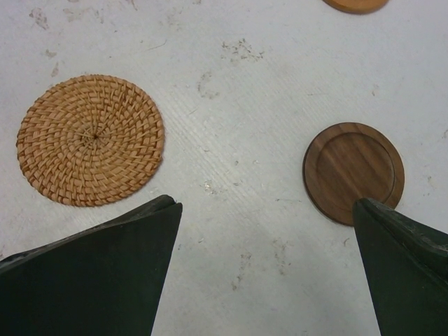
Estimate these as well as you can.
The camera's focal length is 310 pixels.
<question>How far away from the viewer does the dark brown coaster at (354, 171) sit in cm?</question>
<answer>Approx. 25.8 cm.</answer>
<question>I want to know how far the woven coaster at (90, 136) is from the camera. Give it in cm.</question>
<answer>Approx. 23.4 cm.</answer>
<question>Width of the woven coaster at (90, 136) please. Give it in cm.</question>
<answer>Approx. 10.8 cm.</answer>
